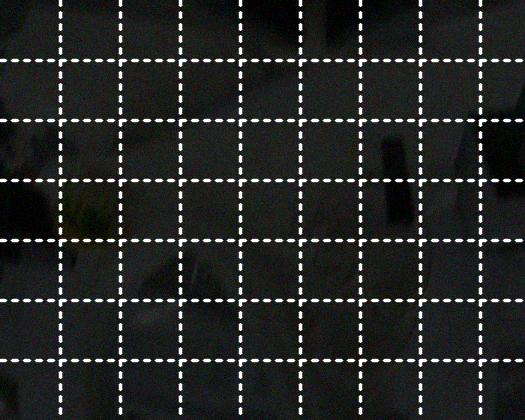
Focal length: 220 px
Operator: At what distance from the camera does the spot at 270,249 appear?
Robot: 25.9 centimeters
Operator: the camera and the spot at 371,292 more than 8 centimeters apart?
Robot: yes
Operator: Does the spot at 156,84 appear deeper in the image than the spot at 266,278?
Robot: yes
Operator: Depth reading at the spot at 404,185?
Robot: 14.0 centimeters
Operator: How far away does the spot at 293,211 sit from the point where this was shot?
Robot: 25.5 centimeters
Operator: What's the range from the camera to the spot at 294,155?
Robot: 21.6 centimeters
